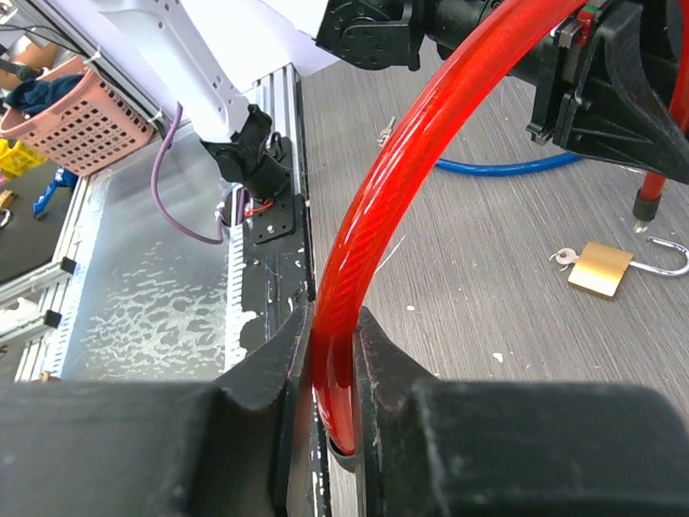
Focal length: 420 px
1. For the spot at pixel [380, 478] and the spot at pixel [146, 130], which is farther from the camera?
spot at pixel [146, 130]
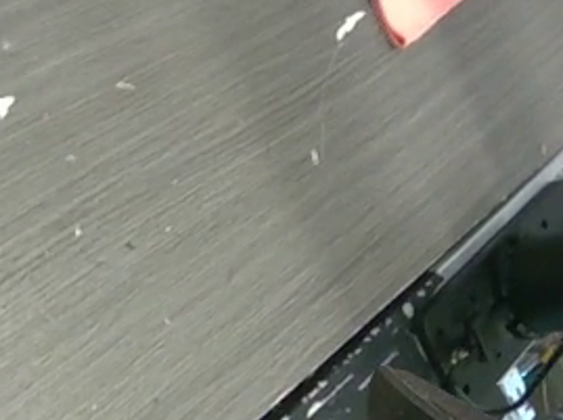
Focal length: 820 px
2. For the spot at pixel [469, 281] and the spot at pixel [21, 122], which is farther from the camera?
spot at pixel [469, 281]
